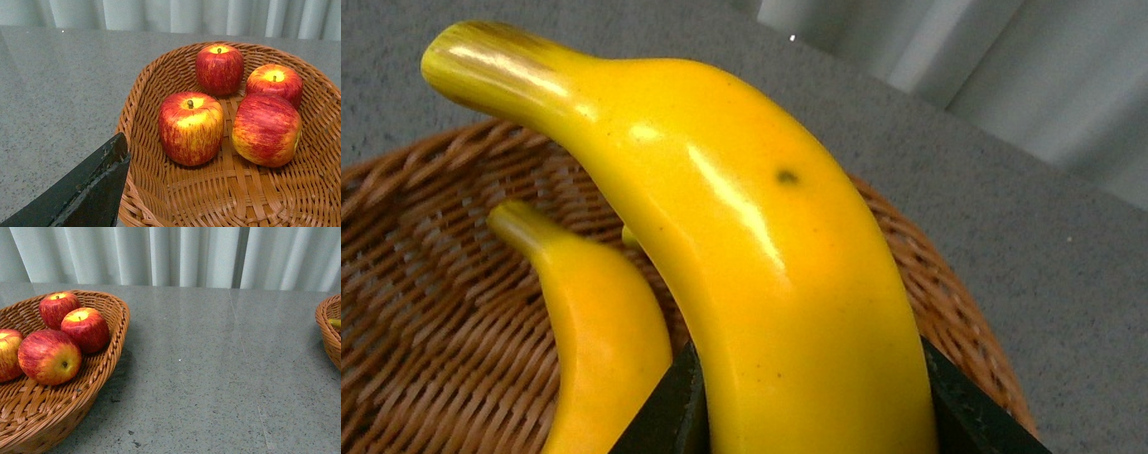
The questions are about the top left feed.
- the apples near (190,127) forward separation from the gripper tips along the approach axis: 0.106 m
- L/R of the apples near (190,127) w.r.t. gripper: left
